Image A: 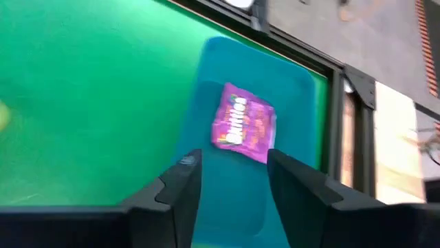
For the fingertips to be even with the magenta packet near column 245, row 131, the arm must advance 5.8 inches.
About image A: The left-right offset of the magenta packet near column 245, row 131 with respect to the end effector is 0.7 inches right.
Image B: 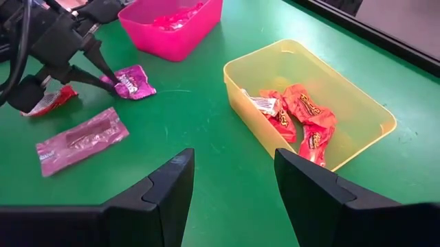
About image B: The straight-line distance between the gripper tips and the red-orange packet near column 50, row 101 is 13.9 inches.
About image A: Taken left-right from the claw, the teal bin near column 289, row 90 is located 2.9 inches right.
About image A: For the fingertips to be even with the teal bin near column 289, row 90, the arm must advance 6.7 inches.
